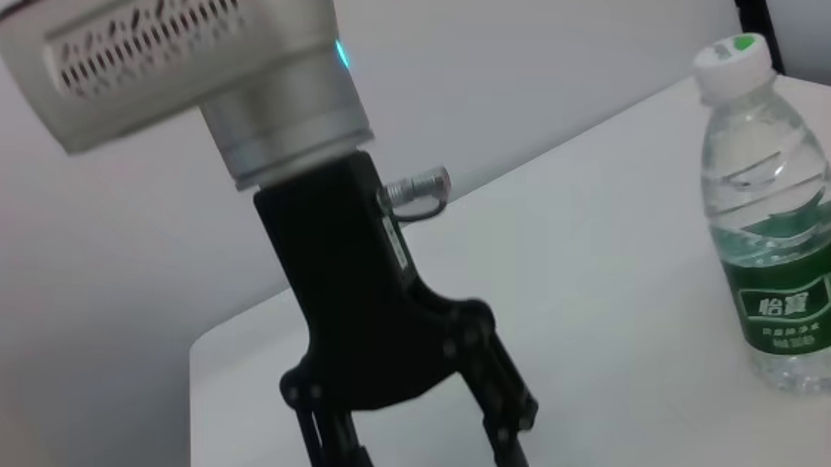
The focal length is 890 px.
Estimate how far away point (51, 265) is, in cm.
79.5
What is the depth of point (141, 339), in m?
0.850
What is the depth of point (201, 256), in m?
0.840
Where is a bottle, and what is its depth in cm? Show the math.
Pixel: (771, 197)
Edge pixels: (726, 38), (822, 391)
Size in the image = sqrt((822 - 726)^2 + (391 - 38)^2) = 366 px
Real size ≈ 17.9 cm
Depth = focal length * real size / size in the image = 890 * 17.9 / 366 = 43.5 cm
